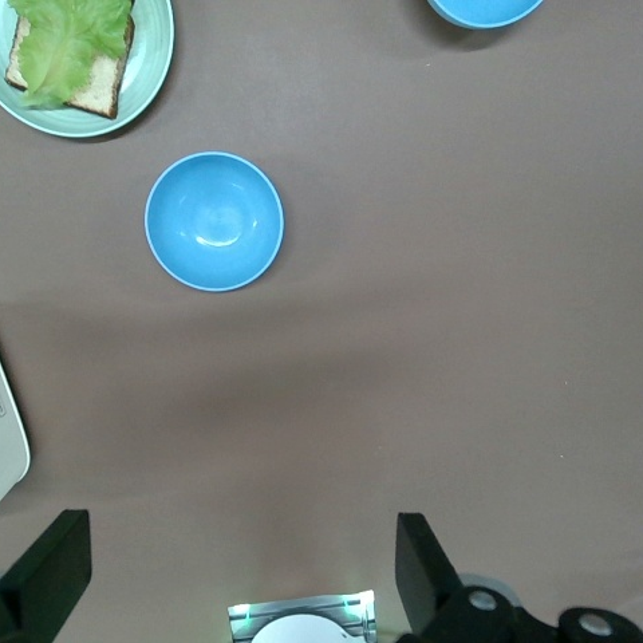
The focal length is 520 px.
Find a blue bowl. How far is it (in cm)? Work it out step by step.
Location: (213, 220)
Edges: (214, 152), (214, 291)
Size in pixels = 291 − 152 = 139 px
True size ≈ 13.8 cm
Depth = focal length × true size / size in pixels = 520 × 13.8 / 139 = 51.6 cm
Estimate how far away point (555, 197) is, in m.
0.558
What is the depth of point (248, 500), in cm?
65.0
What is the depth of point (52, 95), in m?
0.497
